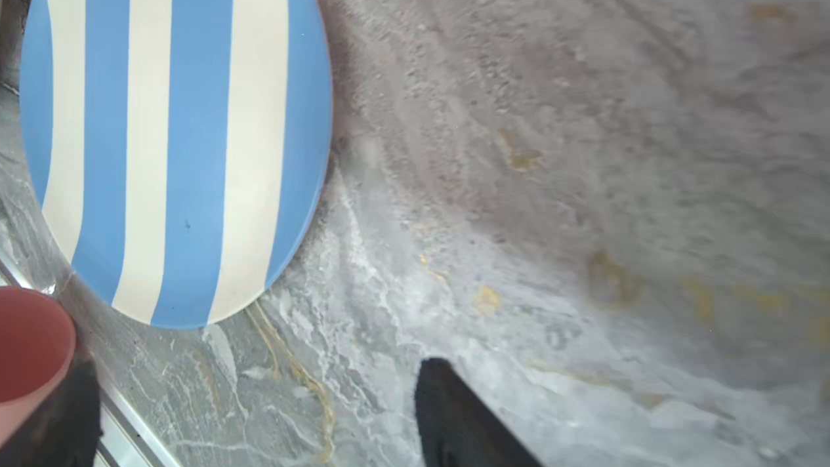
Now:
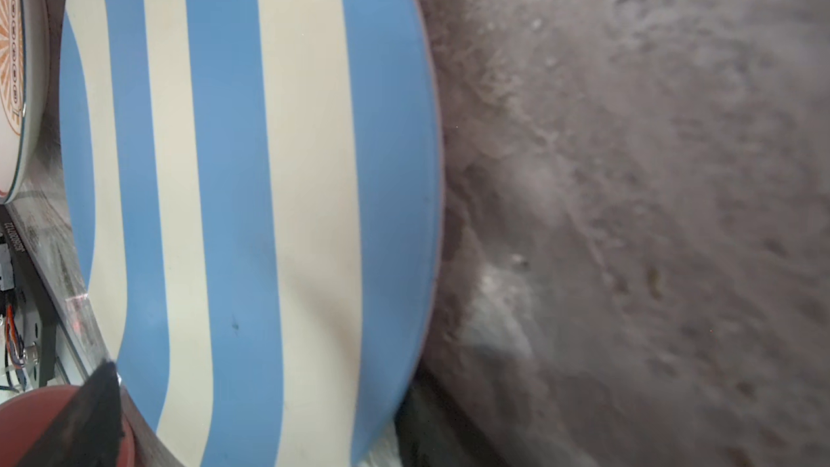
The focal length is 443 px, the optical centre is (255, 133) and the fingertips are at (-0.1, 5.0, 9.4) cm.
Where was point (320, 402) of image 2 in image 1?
[247, 258]
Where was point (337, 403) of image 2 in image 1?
[259, 254]
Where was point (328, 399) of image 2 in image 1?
[253, 255]
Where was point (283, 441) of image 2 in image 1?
[219, 289]
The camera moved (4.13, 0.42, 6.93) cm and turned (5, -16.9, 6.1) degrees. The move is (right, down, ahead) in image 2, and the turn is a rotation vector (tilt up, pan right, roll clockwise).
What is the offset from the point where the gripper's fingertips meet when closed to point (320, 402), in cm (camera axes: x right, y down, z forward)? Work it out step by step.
Same point in image 1: (247, 258)
Lens distortion: small
Without the rotation = (247, 258) rotated by (-5, 16.9, -6.1) degrees = (399, 301)
Disparity in y = 301 − 402 = -101 px
Pixels from centre = 301 − 133 = 168 px
Depth = (focal length × move down − pixels from centre × move ahead) ÷ disparity = (443 × 0.42 − 168 × 6.93) ÷ (-101) = (186.06 − 1164.24) ÷ (-101) = -978.18 ÷ (-101) = 9.7 cm
Right of the camera ≈ 1.4 cm
Down from the camera ≈ 5.5 cm
Offset = (right, down, depth) − fingertips = (1.4, 5.5, 9.7) − (-0.1, 5.0, 9.4) = (1.5, 0.5, 0.3) cm
If I closed now, would that point be between the fingertips? yes
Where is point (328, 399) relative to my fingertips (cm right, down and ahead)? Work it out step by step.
Same point in image 1: (253, 255)
Lens distortion: small
Without the rotation = (253, 255) rotated by (-5, 16.9, -6.1) degrees = (406, 297)
Disparity in y = 297 − 399 = -102 px
Pixels from centre = 297 − 133 = 164 px
Depth = (focal length × move down − pixels from centre × move ahead) ÷ disparity = (443 × 0.42 − 164 × 6.93) ÷ (-102) = (186.06 − 1136.52) ÷ (-102) = -950.46 ÷ (-102) = 9.3 cm
Right of the camera ≈ 1.5 cm
Down from the camera ≈ 5.3 cm
Offset = (right, down, depth) − fingertips = (1.5, 5.3, 9.3) − (-0.1, 5.0, 9.4) = (1.6, 0.3, -0.1) cm
If I closed now, would that point be between the fingertips? yes
